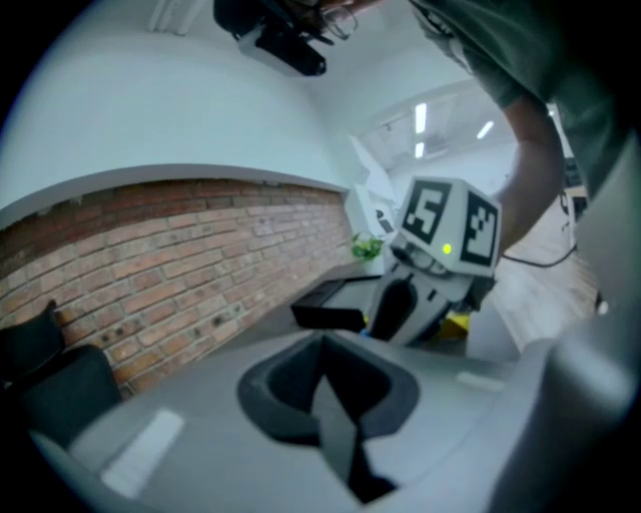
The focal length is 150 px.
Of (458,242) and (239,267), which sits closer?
(458,242)

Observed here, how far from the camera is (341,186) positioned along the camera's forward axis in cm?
138.0

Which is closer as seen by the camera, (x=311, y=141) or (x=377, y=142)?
(x=311, y=141)

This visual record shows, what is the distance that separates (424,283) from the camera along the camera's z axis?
0.425 feet

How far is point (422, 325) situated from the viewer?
113 mm

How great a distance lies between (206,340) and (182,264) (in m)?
0.29

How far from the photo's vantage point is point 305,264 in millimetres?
954

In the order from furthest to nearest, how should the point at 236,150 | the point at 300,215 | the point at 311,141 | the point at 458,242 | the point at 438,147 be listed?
1. the point at 438,147
2. the point at 311,141
3. the point at 300,215
4. the point at 236,150
5. the point at 458,242

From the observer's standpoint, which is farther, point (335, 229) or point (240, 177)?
point (335, 229)

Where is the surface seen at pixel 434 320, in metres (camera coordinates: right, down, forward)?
(0.098, 0.056, 0.108)

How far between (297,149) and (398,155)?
5201mm

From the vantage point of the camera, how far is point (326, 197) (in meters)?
1.36

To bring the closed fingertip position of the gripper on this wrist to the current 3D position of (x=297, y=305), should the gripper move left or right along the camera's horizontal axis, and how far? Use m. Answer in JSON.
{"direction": "left", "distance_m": 0.079}

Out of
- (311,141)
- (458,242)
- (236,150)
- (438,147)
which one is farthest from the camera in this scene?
(438,147)

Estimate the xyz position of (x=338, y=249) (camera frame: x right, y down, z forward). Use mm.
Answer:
(147, -49, 1324)

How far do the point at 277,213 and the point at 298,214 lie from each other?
0.606 ft

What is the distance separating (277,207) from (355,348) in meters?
0.90

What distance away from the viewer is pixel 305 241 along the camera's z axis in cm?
100.2

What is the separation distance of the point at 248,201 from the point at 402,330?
0.82 meters

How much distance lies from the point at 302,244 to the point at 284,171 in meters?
0.46

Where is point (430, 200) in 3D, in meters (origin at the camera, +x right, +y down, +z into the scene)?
(0.089, -0.045, 0.104)

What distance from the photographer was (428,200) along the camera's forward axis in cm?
10.7

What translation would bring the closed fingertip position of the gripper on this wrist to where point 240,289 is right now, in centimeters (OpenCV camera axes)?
(-35.3, 9.1, 48.7)

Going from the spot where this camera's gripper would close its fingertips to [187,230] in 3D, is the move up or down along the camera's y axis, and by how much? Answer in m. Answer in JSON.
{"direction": "up", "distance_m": 0.148}

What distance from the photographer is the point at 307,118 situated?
1.20 meters

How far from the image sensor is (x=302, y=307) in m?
0.42

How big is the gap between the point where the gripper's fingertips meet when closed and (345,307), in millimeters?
274
